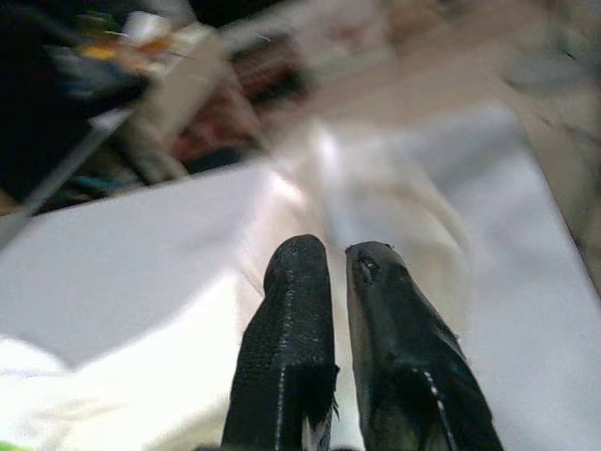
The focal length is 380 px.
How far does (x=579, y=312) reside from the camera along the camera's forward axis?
8.45 inches

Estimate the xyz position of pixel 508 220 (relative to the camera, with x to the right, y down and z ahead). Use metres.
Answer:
(0.149, -0.006, 0.275)

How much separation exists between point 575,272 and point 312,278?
222 millimetres

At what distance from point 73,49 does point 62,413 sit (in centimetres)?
90.7

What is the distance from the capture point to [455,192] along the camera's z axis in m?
0.31

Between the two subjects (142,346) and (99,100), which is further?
(99,100)

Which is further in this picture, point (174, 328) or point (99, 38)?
point (99, 38)

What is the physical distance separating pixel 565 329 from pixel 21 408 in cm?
40.0

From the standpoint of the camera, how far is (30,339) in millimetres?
403

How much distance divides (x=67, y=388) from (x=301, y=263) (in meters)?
0.33

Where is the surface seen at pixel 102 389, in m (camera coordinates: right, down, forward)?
(-0.161, 0.130, 0.311)

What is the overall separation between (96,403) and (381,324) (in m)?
0.32

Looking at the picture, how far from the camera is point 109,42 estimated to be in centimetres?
97.7

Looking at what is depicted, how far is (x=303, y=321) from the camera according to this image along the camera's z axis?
0.07m

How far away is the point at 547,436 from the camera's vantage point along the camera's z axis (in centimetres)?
18.8

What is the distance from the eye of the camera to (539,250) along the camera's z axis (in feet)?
0.82

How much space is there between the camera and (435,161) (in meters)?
0.34

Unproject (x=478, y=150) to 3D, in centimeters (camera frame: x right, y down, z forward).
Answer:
(15.4, -6.8, 33.2)

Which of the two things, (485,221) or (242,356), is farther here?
(485,221)

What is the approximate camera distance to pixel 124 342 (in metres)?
0.34

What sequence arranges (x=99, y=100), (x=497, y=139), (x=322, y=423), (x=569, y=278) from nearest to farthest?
(x=322, y=423) < (x=569, y=278) < (x=497, y=139) < (x=99, y=100)

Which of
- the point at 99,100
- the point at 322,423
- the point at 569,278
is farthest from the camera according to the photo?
the point at 99,100
